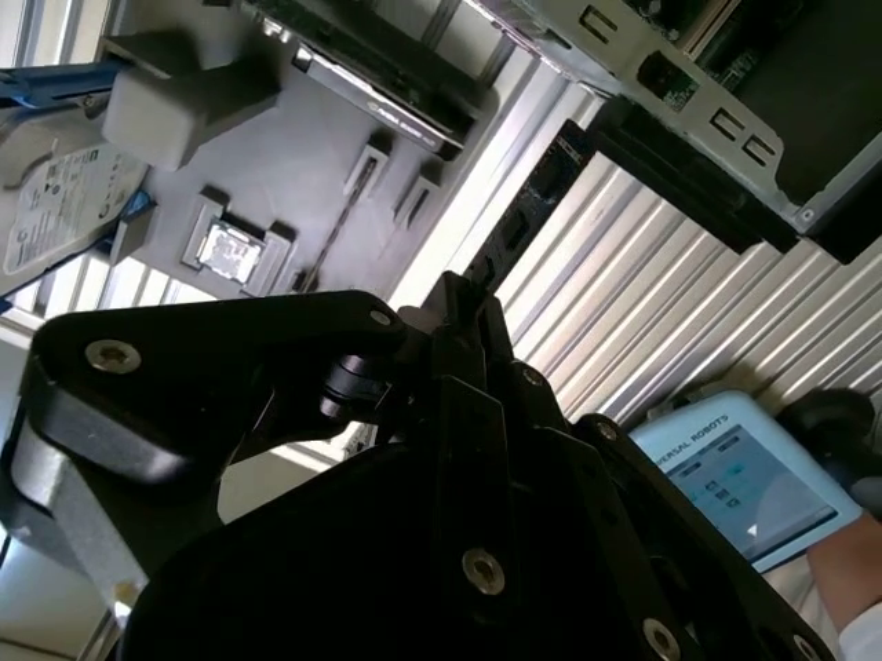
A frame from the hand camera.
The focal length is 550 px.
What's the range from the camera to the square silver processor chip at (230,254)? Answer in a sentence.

The camera is separated from the square silver processor chip at (230,254) by 36 cm.

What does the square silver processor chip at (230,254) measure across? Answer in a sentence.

For the square silver processor chip at (230,254), the width is 4 cm.

